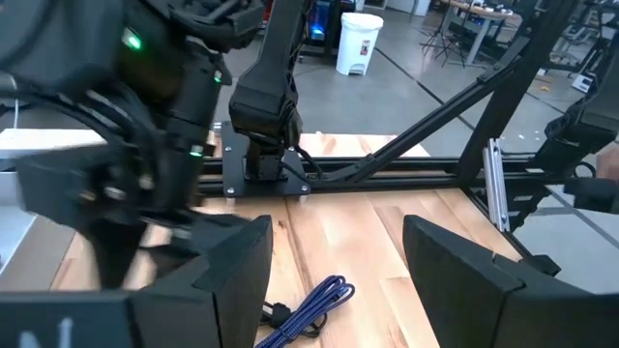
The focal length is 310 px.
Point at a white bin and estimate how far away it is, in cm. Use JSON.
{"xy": [362, 24], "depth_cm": 325.8}
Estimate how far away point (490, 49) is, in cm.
434.9
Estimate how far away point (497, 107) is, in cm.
48.4
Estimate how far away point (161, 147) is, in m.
0.187
